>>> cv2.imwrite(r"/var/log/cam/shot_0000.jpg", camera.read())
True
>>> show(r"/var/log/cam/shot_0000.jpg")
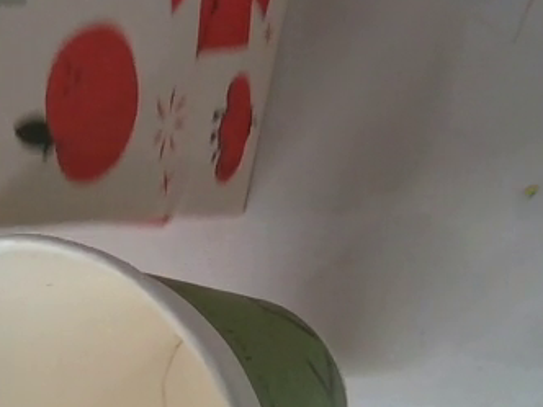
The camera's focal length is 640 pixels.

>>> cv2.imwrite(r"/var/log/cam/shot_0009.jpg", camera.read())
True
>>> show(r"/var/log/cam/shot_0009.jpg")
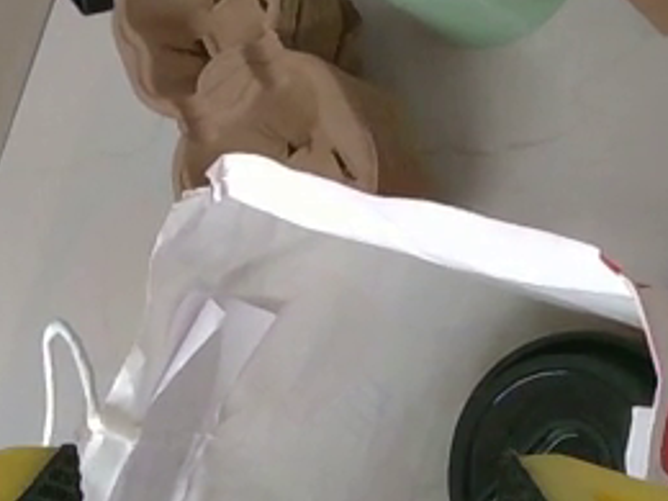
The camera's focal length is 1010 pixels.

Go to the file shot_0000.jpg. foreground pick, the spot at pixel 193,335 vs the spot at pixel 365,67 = spot at pixel 193,335
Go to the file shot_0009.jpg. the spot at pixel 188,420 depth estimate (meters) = 0.273
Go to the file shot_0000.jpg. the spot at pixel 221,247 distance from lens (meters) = 0.258
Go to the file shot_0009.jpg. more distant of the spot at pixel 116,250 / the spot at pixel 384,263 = spot at pixel 116,250
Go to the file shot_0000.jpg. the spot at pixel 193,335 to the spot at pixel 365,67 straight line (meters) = 0.164
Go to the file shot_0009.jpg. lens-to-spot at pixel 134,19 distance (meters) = 0.537
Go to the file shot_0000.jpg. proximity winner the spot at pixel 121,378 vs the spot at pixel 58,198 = spot at pixel 58,198
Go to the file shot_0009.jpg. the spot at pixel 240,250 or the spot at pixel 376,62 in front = spot at pixel 240,250
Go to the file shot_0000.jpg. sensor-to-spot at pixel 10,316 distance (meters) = 0.133
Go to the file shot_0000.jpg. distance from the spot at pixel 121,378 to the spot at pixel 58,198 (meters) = 0.056
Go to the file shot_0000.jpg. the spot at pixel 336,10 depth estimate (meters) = 0.239
